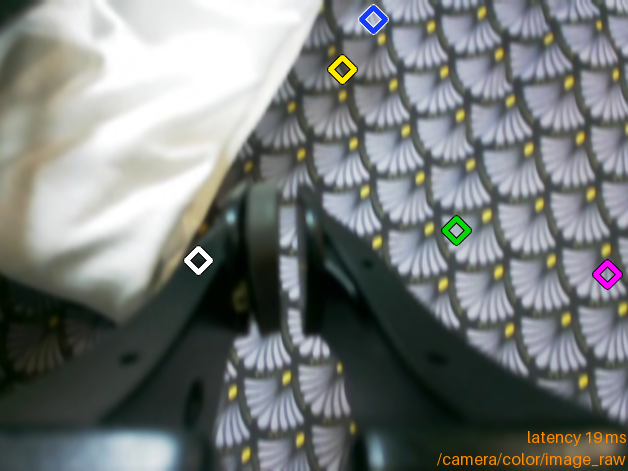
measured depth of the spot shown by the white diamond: 84 millimeters
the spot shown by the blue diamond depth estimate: 196 millimeters
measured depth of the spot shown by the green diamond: 185 millimeters
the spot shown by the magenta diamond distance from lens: 186 millimeters
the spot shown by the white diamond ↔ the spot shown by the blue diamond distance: 177 millimeters
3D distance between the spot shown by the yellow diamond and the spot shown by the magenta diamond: 167 millimeters
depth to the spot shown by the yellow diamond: 192 millimeters
